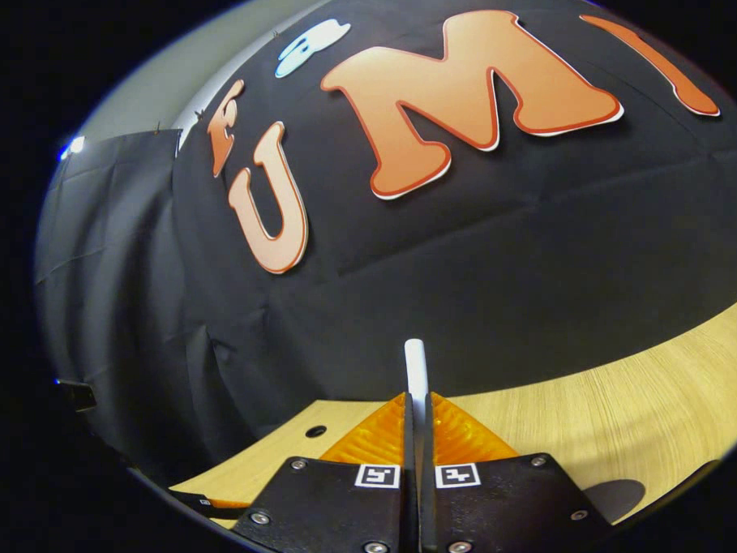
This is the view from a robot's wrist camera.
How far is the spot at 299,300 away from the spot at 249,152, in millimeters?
390 millimeters

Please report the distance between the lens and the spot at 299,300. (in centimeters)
50.7 centimeters

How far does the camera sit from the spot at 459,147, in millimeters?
257 millimeters

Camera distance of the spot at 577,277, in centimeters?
23.4 centimeters

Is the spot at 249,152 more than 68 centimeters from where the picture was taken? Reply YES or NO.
NO

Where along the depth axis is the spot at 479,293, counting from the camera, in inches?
12.2 inches

